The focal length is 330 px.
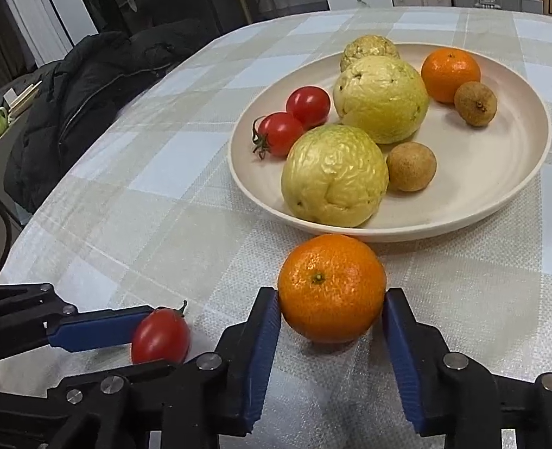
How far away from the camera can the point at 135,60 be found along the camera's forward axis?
781 millimetres

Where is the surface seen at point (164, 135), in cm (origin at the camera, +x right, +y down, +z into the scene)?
(-12.2, -9.2, 33.3)

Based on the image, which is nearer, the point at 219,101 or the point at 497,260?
the point at 497,260

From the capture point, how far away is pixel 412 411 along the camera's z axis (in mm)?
69

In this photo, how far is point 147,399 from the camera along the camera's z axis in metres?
0.074

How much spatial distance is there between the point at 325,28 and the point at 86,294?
43.5 centimetres

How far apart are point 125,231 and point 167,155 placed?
90mm

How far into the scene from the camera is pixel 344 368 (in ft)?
0.421

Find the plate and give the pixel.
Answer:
[526,162]

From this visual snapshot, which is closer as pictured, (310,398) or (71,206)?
(310,398)

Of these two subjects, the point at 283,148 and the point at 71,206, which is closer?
the point at 283,148

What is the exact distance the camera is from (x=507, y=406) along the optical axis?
0.190ft

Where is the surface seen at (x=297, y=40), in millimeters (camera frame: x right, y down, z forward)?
(21, -251, 406)

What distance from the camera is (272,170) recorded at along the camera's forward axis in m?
0.216

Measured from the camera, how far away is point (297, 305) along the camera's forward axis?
0.119 m

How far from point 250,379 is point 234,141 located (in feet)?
0.559

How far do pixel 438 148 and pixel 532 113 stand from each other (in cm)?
7.1

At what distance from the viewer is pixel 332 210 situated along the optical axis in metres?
0.149
